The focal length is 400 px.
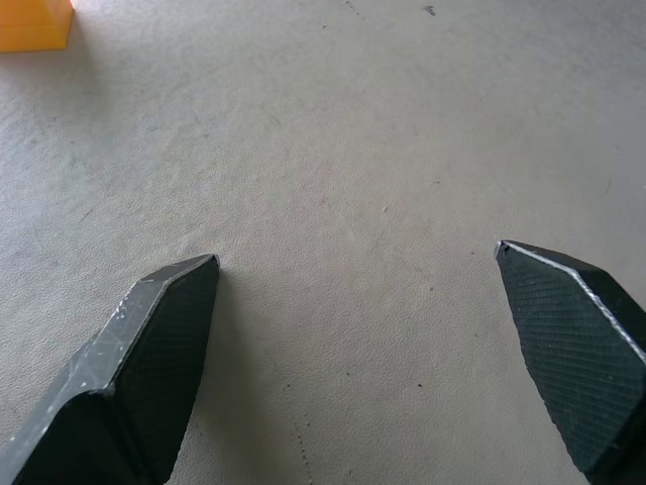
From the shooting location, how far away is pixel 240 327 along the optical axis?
0.316 ft

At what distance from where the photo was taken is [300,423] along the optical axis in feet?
0.28

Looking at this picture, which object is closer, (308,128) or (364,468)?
(364,468)

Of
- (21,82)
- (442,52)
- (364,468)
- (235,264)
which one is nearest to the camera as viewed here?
(364,468)

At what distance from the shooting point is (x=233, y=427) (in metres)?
0.08

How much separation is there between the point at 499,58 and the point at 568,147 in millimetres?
54

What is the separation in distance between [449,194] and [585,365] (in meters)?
0.07

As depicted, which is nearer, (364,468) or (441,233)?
(364,468)

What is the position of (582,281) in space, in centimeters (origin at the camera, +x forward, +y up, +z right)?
(7.0, -0.6, 4.6)

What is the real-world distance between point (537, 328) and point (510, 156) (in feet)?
0.24

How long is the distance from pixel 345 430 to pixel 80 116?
0.12 meters

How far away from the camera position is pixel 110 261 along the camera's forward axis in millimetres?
101

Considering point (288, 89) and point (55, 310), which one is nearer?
point (55, 310)

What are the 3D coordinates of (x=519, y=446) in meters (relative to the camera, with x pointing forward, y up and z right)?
(0.086, -0.044, 0.043)

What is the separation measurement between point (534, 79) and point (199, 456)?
0.18 meters

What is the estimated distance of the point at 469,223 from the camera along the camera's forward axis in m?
0.12

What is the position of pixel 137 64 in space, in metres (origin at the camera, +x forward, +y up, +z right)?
(0.140, 0.064, -0.066)

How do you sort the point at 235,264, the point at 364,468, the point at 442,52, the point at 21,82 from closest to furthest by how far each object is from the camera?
the point at 364,468
the point at 235,264
the point at 21,82
the point at 442,52

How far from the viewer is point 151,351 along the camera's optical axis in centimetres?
6.5

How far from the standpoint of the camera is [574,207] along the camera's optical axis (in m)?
0.12

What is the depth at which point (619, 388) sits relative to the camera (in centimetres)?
6.0

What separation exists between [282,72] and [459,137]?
68 mm

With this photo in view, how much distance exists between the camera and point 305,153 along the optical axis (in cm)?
12.7
